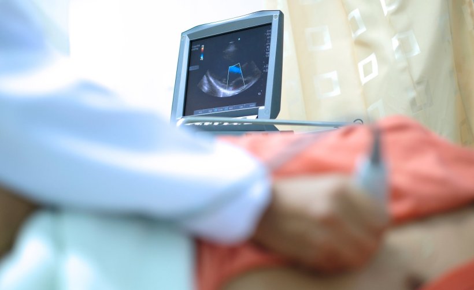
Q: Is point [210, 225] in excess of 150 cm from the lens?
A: Nope.
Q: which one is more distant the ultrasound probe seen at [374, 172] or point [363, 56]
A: Point [363, 56].
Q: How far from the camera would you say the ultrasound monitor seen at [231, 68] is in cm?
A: 194.8 cm.
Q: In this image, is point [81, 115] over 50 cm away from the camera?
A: Yep.
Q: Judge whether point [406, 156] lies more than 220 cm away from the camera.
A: Nope.
